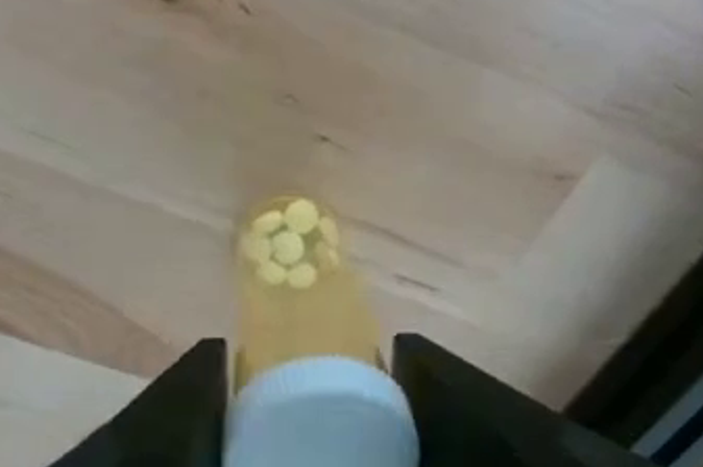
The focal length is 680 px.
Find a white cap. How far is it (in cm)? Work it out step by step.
Position in the image: (320, 426)
Edge pixels: (226, 443), (418, 443)
Size in pixels = 418 - 226 = 192 px
True size ≈ 2.5 cm
Depth = focal length * true size / size in pixels = 680 * 2.5 / 192 = 8.9 cm
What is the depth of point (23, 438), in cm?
17.6
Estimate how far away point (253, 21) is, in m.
0.120
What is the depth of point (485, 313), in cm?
15.5
